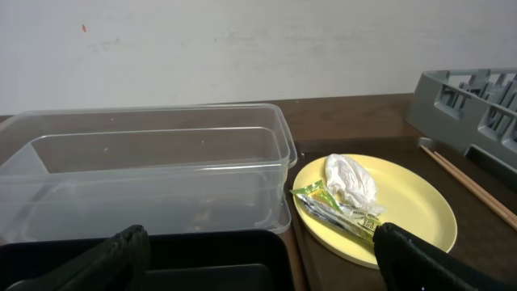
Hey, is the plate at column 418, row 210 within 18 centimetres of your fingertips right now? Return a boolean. False
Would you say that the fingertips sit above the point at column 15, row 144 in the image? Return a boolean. False.
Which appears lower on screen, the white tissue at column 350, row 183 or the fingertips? The fingertips.
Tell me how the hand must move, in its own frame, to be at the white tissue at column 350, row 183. Right 4.5 inches, down 4.6 inches, forward 8.2 inches.
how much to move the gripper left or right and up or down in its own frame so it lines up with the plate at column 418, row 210 Right 7.7 inches, down 5.6 inches.
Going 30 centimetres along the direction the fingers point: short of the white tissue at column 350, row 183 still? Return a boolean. False
